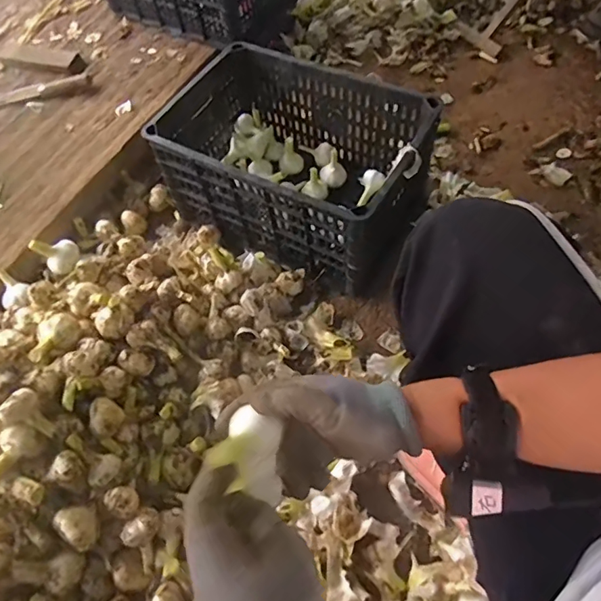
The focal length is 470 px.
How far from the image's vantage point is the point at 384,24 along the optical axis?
49.20 inches

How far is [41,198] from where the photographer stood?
0.963 m

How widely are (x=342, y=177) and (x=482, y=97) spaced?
0.448 meters

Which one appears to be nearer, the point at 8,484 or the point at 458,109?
the point at 8,484

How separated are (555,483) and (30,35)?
5.088ft

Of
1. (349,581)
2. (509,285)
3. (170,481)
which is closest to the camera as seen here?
(509,285)

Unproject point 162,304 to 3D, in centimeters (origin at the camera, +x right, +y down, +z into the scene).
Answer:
(-23.5, 0.7, 80.3)

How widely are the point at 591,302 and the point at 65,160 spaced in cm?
101.2

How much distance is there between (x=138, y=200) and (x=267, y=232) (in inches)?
13.64

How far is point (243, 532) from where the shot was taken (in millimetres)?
304

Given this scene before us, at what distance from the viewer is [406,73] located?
1173 millimetres

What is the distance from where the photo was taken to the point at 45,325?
716 mm

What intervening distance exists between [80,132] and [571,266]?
1.026 metres

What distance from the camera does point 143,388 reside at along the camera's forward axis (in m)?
0.751

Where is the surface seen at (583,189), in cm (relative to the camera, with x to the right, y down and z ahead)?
(57.3, -22.6, 95.5)

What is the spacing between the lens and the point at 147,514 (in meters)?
0.649

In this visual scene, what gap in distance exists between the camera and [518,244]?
1.393 ft

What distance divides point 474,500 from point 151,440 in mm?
512

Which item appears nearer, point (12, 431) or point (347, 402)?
point (347, 402)

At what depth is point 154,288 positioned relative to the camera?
31.07 inches

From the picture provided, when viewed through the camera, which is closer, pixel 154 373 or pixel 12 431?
pixel 12 431

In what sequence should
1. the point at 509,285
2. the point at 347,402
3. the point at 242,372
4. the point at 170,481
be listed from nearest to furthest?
1. the point at 347,402
2. the point at 509,285
3. the point at 170,481
4. the point at 242,372

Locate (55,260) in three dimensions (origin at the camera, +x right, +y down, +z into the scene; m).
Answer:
(-0.461, -0.076, 0.886)
